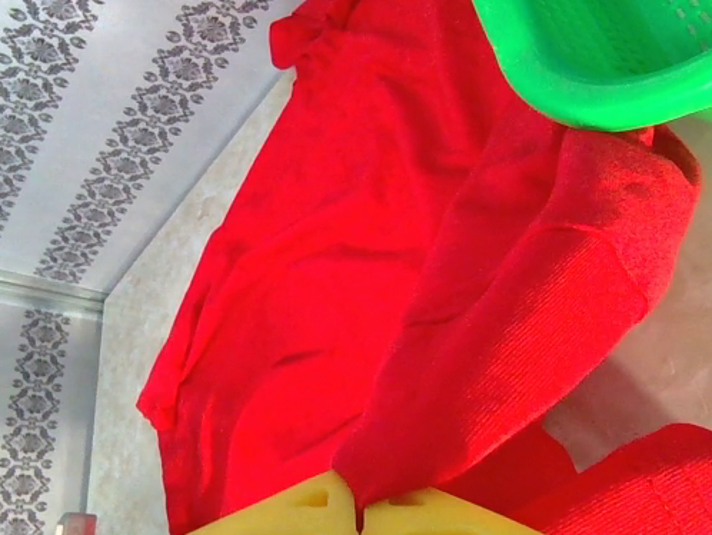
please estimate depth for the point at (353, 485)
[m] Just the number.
0.081

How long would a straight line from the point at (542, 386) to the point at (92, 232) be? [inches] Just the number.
33.3

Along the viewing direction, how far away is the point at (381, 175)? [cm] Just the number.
40.2

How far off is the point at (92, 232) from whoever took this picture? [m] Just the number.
0.836

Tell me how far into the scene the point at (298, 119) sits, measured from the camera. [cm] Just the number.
51.7

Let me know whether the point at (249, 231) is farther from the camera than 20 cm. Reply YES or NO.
YES

